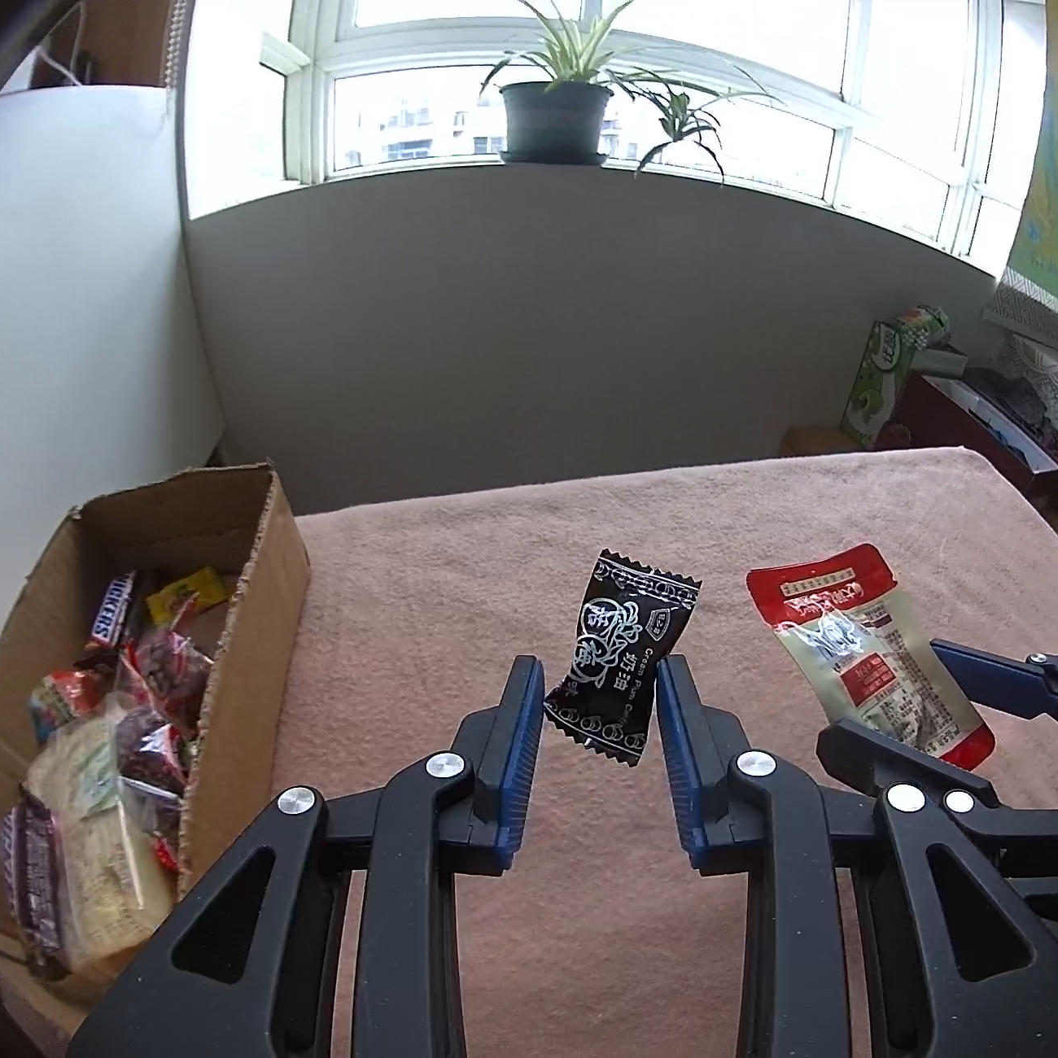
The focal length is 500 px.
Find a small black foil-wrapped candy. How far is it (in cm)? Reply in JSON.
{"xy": [634, 615], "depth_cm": 10.8}
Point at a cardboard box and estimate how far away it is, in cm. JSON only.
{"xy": [227, 519], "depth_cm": 20.4}
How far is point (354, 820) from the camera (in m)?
0.063
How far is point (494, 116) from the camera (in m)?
0.941
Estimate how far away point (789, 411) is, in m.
0.876
